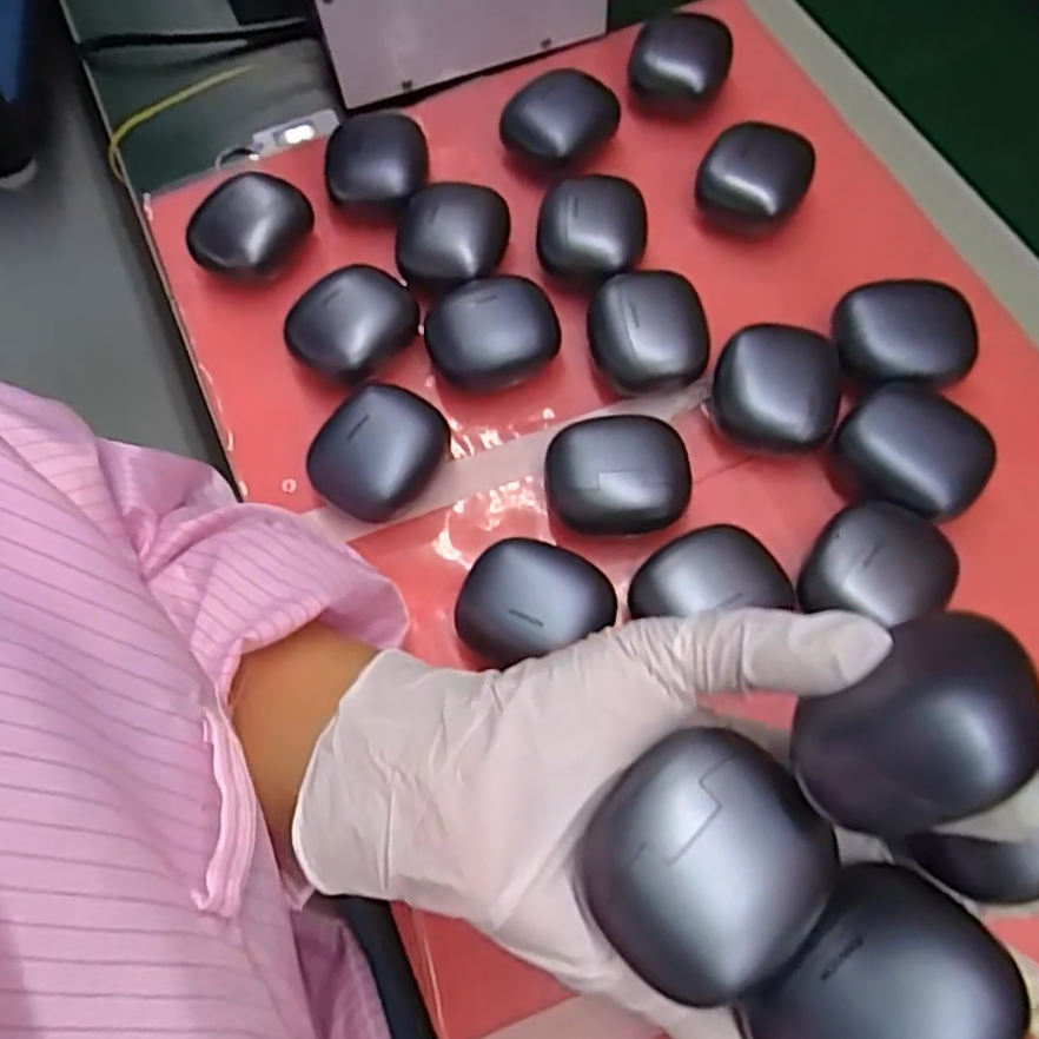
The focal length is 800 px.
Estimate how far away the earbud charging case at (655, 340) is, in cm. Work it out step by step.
Edge pixels: (644, 270), (644, 394)
Physical span ≈ 5.5 cm
Span in the image = 394 − 270 = 124 px
Distance from the camera = focal length × physical span ÷ span in the image = 800 × 5.5 ÷ 124 = 35.5 cm
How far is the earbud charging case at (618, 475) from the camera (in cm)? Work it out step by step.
Edge pixels: (544, 475), (691, 475)
Physical span ≈ 6.0 cm
Span in the image = 691 − 544 = 147 px
Distance from the camera = focal length × physical span ÷ span in the image = 800 × 6.0 ÷ 147 = 32.7 cm
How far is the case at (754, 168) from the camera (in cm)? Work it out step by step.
Edge pixels: (696, 174), (814, 174)
Physical span ≈ 5.6 cm
Span in the image = 814 − 696 = 118 px
Distance from the camera = focal length × physical span ÷ span in the image = 800 × 5.6 ÷ 118 = 38.0 cm
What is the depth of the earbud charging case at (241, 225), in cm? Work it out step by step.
Edge pixels: (187, 224), (313, 223)
Physical span ≈ 6.2 cm
Span in the image = √((313 − 187)² + (224 − 223)²) = 126 px
Distance from the camera = focal length × physical span ÷ span in the image = 800 × 6.2 ÷ 126 = 39.4 cm
